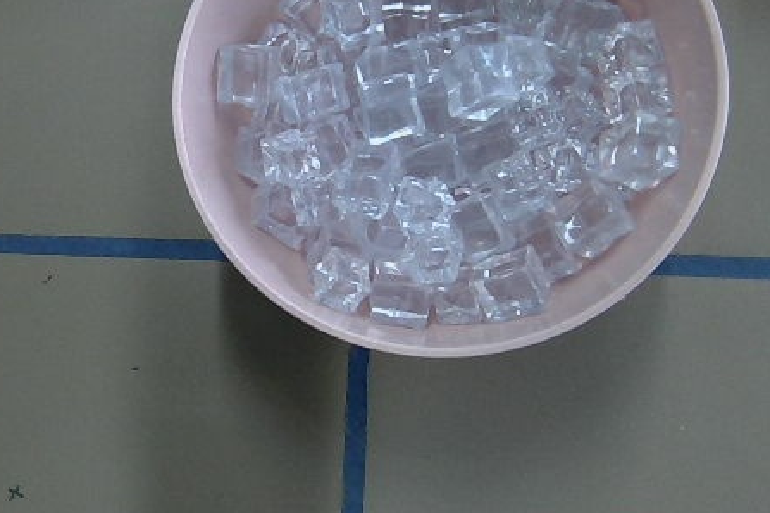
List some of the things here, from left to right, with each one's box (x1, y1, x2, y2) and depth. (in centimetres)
clear plastic cube: [217, 45, 279, 110], 34.2 cm
clear plastic cube: [276, 64, 350, 126], 34.2 cm
clear plastic cube: [310, 246, 370, 313], 33.1 cm
clear plastic cube: [360, 74, 425, 145], 33.0 cm
clear plastic cube: [369, 274, 432, 329], 32.9 cm
clear plastic cube: [432, 270, 482, 325], 32.7 cm
clear plastic cube: [450, 195, 513, 263], 32.5 cm
clear plastic cube: [475, 246, 550, 322], 32.0 cm
clear plastic cube: [553, 179, 634, 258], 32.0 cm
clear plastic cube: [598, 112, 682, 191], 31.4 cm

